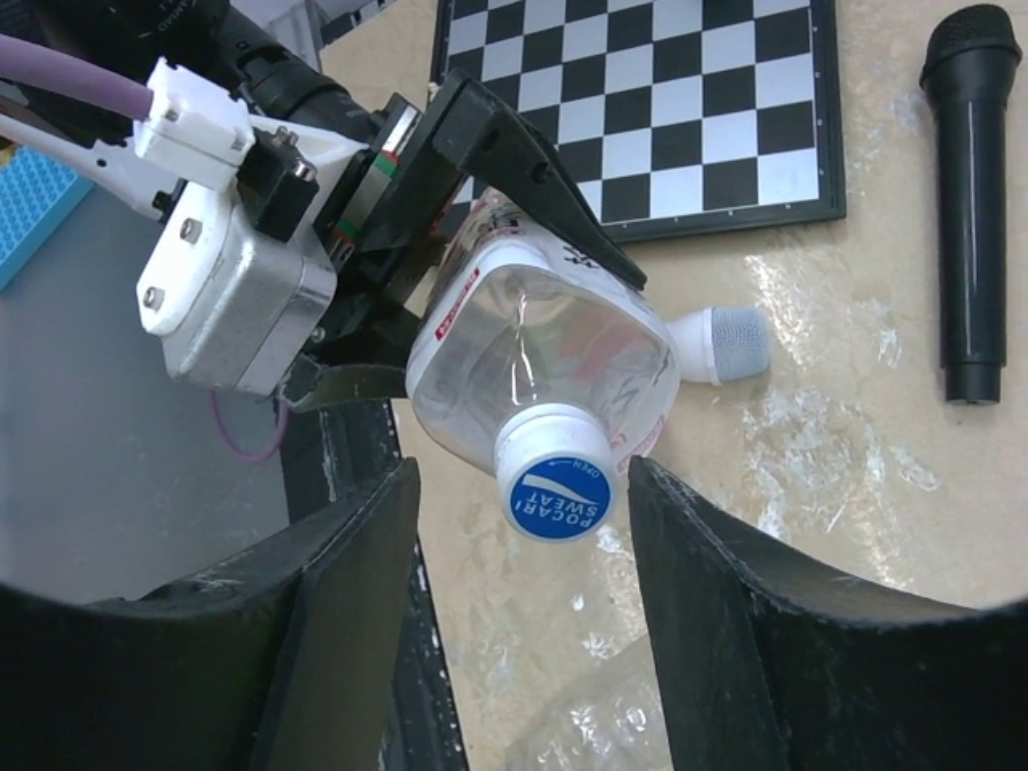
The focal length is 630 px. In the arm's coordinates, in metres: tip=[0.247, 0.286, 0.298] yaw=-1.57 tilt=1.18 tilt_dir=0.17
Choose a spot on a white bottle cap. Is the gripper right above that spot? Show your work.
White bottle cap: at (554, 458)
Spot straight below the gripper: (525, 472)
Offset right in the picture ≈ 0.007 m
Offset up in the picture ≈ 0.003 m
Picture right, in the arm's axes = (cos(yaw), sin(yaw)) = (cos(-1.57), sin(-1.57)) = (0.001, -1.000)
Picture up, in the arm's axes = (-sin(yaw), cos(yaw)) = (1.000, 0.001)
Move = offset right × picture right + offset up × picture up = 0.007 × (0.001, -1.000) + 0.003 × (1.000, 0.001) = (0.003, -0.007) m
Target = tip + move = (0.247, 0.286) + (0.003, -0.007) = (0.250, 0.279) m
Length of the move = √(0.003² + (-0.007)²) = 0.008 m
Lined up (within 0.02 m)? 0.008 < 0.02, so yes
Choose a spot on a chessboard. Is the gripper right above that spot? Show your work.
Chessboard: at (691, 113)
Spot straight below the gripper: (525, 472)
Offset right in the picture ≈ 0.023 m
Offset up in the picture ≈ 0.284 m
Picture right, in the arm's axes = (cos(yaw), sin(yaw)) = (cos(-1.57), sin(-1.57)) = (0.001, -1.000)
Picture up, in the arm's axes = (-sin(yaw), cos(yaw)) = (1.000, 0.001)
Move = offset right × picture right + offset up × picture up = 0.023 × (0.001, -1.000) + 0.284 × (1.000, 0.001) = (0.284, -0.023) m
Target = tip + move = (0.247, 0.286) + (0.284, -0.023) = (0.531, 0.263) m
Length of the move = √(0.284² + (-0.023)²) = 0.285 m
Lined up (within 0.02 m)? 0.285 ≥ 0.02, so no
